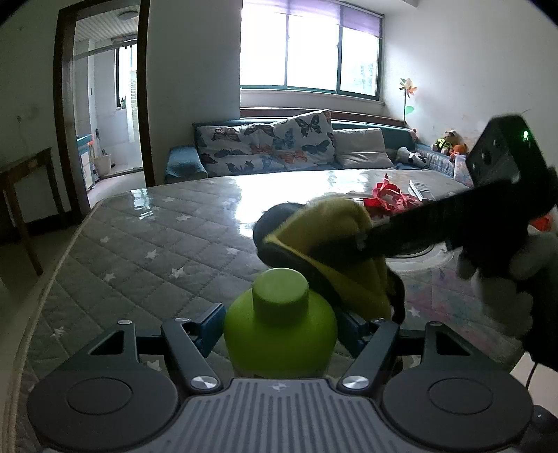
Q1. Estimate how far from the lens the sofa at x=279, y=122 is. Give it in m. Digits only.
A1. 1.880

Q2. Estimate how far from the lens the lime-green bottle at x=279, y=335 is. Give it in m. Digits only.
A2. 0.104

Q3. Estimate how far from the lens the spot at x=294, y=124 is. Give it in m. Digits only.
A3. 1.909

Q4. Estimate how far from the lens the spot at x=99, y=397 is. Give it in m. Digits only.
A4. 0.044

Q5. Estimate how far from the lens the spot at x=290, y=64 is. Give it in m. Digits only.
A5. 2.476

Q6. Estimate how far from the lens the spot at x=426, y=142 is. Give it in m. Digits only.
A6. 2.407

